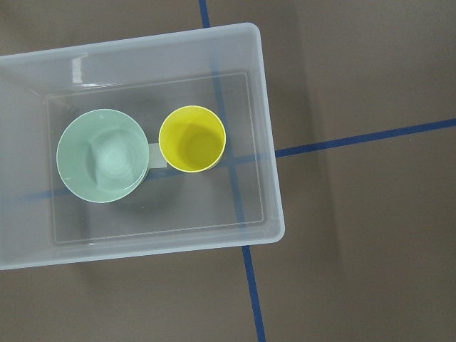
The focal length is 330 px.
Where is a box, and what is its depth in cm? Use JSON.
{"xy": [268, 142], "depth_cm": 36.4}
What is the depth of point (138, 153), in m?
0.461
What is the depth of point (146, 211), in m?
0.454
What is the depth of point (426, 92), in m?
0.446
